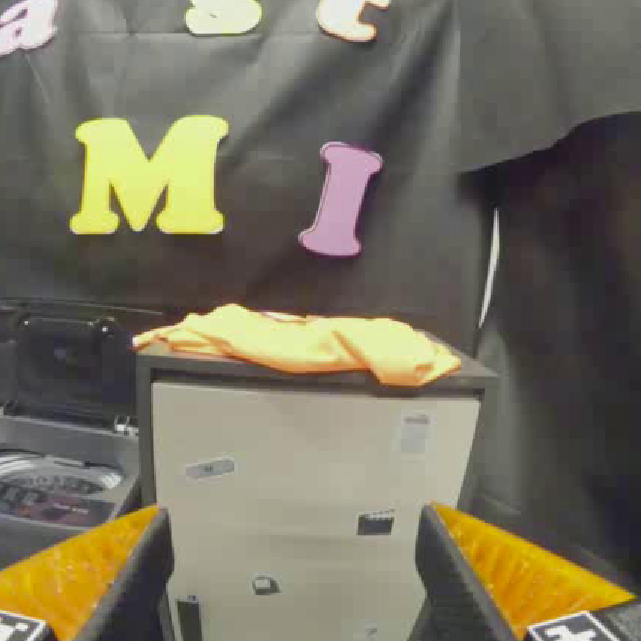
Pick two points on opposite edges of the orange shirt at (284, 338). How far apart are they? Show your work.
Real size ≈ 35.6 cm
Edge pixels: (173, 324), (462, 362)
Size in the image = √((462 - 173)² + (362 - 324)²) = 291 px
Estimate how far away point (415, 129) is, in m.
1.048
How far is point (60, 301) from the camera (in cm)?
109.2
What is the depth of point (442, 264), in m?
1.079
